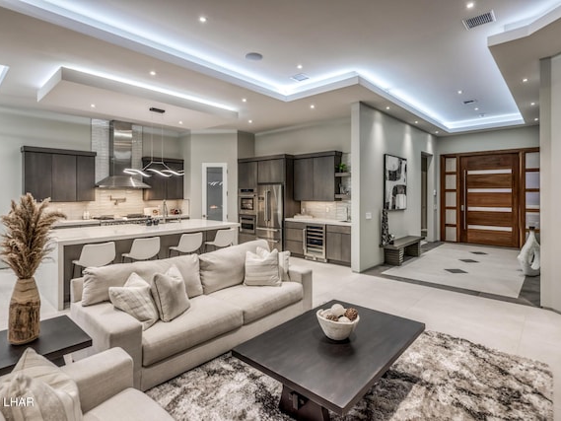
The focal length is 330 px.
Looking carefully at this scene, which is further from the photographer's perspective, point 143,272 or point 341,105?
point 341,105

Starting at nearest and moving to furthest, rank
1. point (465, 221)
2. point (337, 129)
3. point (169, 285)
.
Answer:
point (169, 285), point (337, 129), point (465, 221)

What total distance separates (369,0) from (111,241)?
14.0ft

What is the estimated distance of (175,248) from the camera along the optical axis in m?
5.08

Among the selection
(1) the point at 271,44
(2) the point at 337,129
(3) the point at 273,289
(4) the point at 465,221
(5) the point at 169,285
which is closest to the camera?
(5) the point at 169,285

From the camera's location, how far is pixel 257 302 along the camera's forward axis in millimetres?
3120

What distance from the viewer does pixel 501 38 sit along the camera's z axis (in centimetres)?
371

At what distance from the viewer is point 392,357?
2136 millimetres

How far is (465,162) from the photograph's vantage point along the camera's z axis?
9.09 metres

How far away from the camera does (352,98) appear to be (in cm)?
559

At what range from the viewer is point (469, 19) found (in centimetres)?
358

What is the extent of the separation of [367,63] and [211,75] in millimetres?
2266

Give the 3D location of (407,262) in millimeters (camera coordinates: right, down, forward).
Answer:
(2650, 1090, 6797)

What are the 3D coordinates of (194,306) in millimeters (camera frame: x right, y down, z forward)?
(-772, 861, 2926)

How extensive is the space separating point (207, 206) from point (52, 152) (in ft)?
11.6

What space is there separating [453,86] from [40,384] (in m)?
6.67

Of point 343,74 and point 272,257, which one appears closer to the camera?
point 272,257

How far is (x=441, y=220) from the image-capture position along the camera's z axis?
9545mm

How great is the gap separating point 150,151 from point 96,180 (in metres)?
1.56

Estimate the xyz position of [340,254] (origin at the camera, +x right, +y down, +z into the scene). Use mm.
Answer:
(1216, 898, 6591)

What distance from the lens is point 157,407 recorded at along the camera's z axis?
62.1 inches

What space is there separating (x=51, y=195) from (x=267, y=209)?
4.53 metres

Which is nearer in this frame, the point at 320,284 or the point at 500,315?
the point at 500,315
